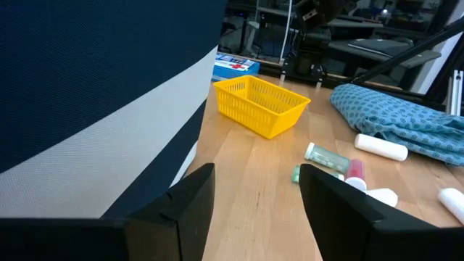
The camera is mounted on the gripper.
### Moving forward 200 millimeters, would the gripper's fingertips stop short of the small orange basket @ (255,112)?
Yep

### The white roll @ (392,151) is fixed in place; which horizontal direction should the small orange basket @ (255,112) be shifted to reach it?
Right

